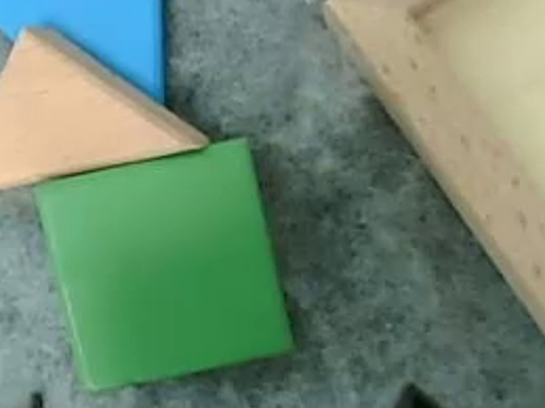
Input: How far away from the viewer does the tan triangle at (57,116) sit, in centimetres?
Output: It's roughly 13.8 cm from the lens.
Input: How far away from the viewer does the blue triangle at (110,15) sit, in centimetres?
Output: It's roughly 14.5 cm from the lens.
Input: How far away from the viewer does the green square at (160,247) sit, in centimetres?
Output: It's roughly 13.7 cm from the lens.
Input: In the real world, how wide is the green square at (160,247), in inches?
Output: Looks like 1.2 in.
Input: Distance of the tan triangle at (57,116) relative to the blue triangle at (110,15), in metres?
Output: About 0.020 m, straight-line.
